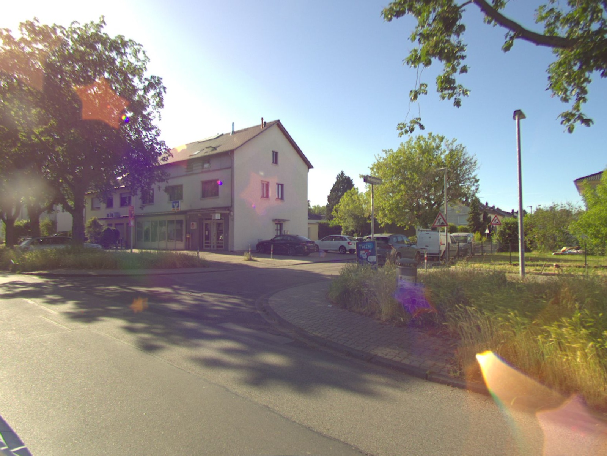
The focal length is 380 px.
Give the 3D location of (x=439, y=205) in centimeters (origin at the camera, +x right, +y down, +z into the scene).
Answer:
(1557, -250, 4411)

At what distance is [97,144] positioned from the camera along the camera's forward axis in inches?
785

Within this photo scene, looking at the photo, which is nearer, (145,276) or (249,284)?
(249,284)

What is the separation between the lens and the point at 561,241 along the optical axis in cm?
2568

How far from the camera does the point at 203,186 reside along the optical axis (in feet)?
99.8

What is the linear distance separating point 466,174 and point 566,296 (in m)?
40.0

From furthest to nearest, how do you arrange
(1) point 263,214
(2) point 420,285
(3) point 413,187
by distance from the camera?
(3) point 413,187 > (1) point 263,214 > (2) point 420,285

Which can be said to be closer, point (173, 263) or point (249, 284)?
point (249, 284)

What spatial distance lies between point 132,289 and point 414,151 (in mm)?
38331

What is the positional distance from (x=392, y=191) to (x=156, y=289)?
119 feet

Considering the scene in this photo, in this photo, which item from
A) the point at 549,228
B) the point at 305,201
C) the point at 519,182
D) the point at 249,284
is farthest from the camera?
the point at 305,201

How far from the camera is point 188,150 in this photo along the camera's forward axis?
34723mm

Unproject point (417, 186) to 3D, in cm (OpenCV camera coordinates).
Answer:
(1195, -432, 4053)

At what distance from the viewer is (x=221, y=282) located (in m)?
11.8

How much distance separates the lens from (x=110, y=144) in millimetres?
17707

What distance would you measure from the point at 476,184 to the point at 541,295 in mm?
41888

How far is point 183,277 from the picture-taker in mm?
13509

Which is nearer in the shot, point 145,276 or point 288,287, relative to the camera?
point 288,287

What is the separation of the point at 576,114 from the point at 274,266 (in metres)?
14.3

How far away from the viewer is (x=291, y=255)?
1027 inches

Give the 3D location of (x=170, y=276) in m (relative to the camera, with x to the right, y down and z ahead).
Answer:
(-5.05, 1.80, 14.21)

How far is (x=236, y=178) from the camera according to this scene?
1091 inches

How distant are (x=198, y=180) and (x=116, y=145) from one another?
40.2ft
